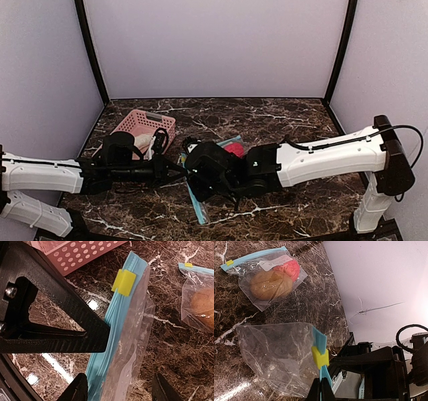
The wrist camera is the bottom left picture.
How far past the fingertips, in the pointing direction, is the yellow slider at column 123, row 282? The yellow slider at column 123, row 282: 1.0 in.
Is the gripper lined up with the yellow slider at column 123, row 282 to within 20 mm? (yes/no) no
